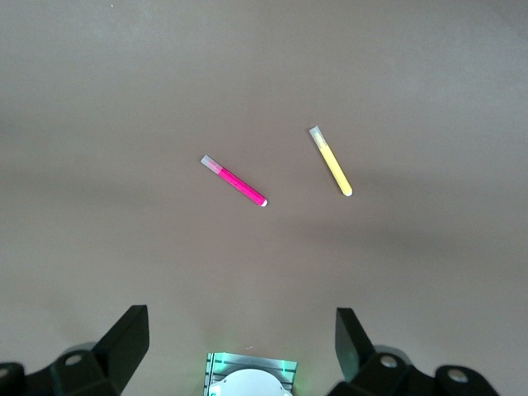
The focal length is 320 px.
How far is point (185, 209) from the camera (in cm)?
56.9
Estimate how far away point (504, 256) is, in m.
0.59
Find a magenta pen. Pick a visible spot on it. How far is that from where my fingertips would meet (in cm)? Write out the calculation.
Where the fingertips would meet: pixel (245, 315), depth ≈ 16.4 cm
Magenta pen: pixel (213, 165), depth ≈ 53.8 cm
Ahead = object depth - fingertip depth = 53.8 - 16.4 = 37.4 cm
Right of the fingertips ≈ -7.8 cm
Down from the fingertips ≈ -11.7 cm
Straight-line distance = √(ahead² + right² + down²) = √(37.4² + (-7.8)² + (-11.7)²) = 40.0 cm
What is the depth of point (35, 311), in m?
0.65
